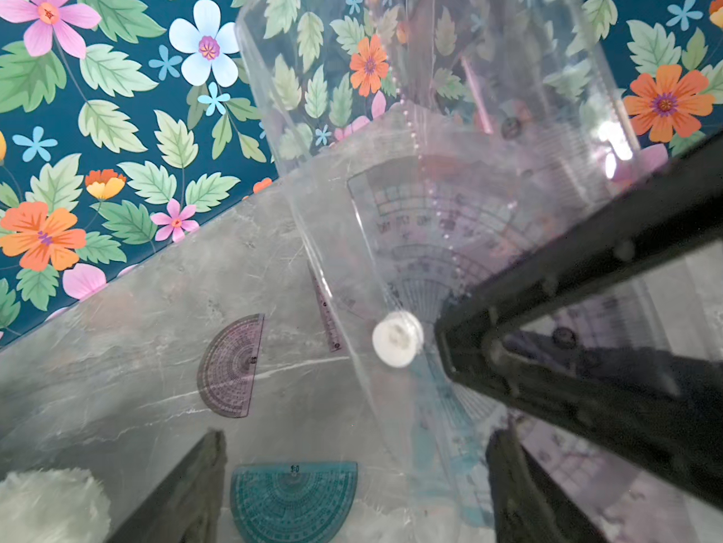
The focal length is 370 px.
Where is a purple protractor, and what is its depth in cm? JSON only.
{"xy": [223, 376], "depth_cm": 35.7}
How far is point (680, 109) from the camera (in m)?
0.458
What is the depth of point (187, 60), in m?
0.438
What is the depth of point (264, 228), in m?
0.492
